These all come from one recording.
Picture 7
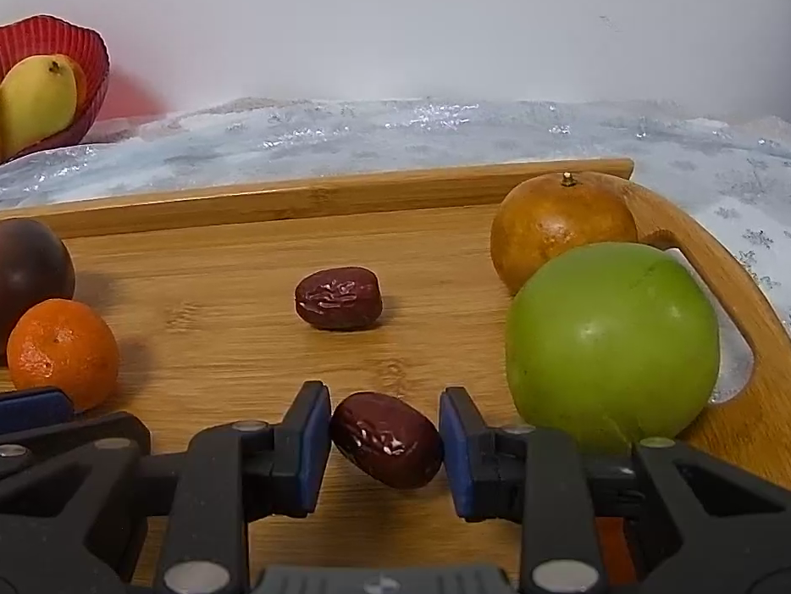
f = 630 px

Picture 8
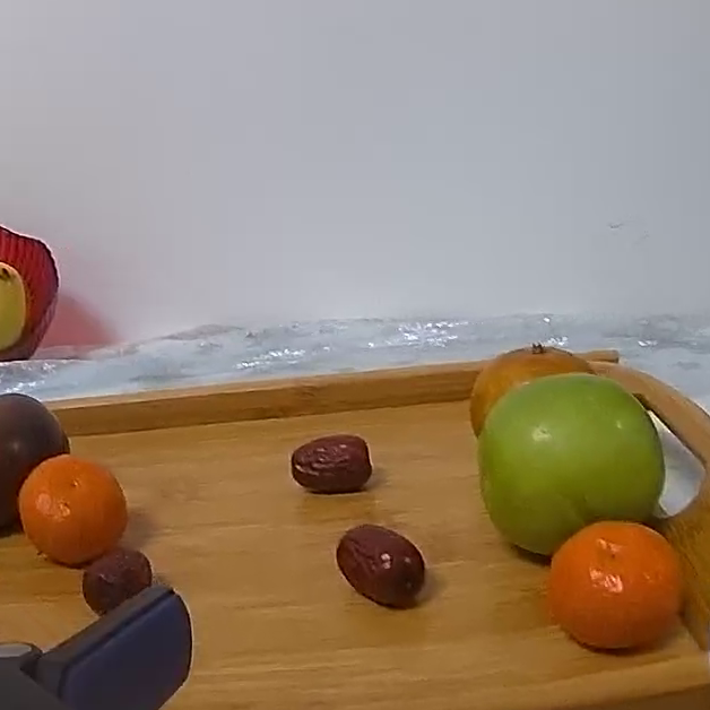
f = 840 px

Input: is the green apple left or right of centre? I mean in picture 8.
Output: right
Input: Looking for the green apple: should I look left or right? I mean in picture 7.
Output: right
